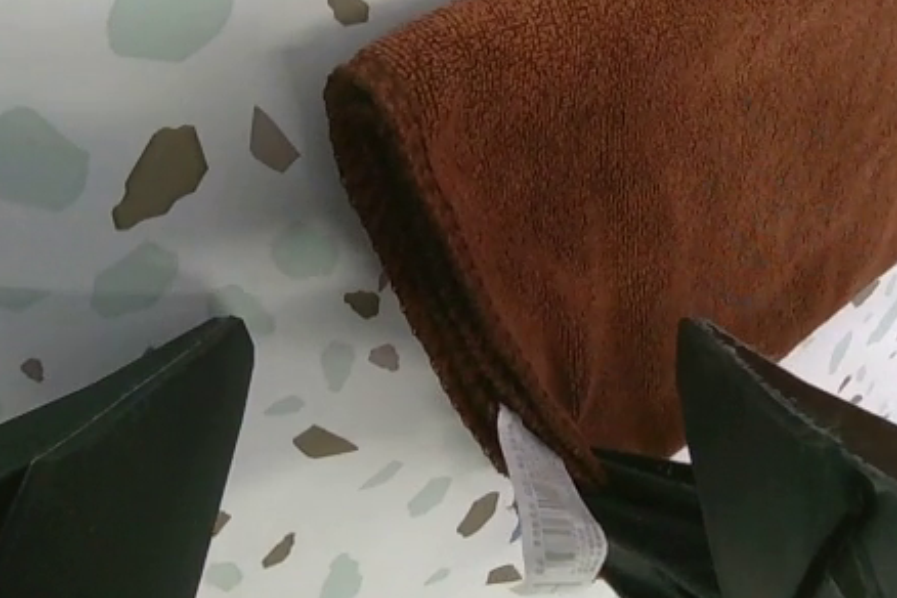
### how far r the fingers from the brown towel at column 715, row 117
(Unit: cm) Answer in JSON.
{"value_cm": 9.2}

### How far do the arm's fingertips sit from the white barcode label, in cm? Answer in JSON.
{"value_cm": 4.3}

